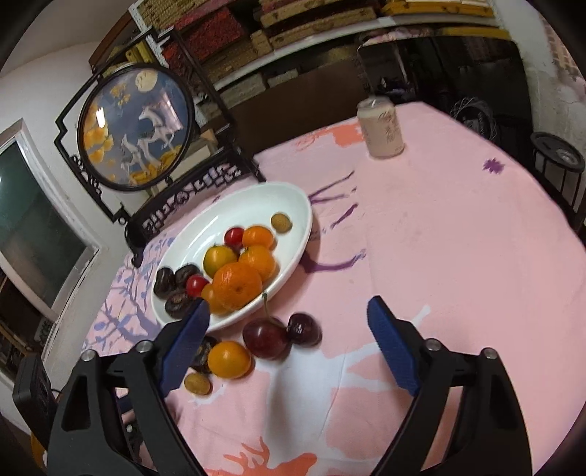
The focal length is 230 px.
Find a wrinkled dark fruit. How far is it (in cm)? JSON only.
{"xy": [304, 331], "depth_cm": 16.5}
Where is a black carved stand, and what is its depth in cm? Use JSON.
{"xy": [229, 164], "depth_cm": 48.9}
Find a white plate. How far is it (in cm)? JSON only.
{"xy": [253, 205], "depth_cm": 35.9}
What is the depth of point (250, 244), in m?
0.263
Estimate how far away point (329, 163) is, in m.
0.383
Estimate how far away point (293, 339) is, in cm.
16.7
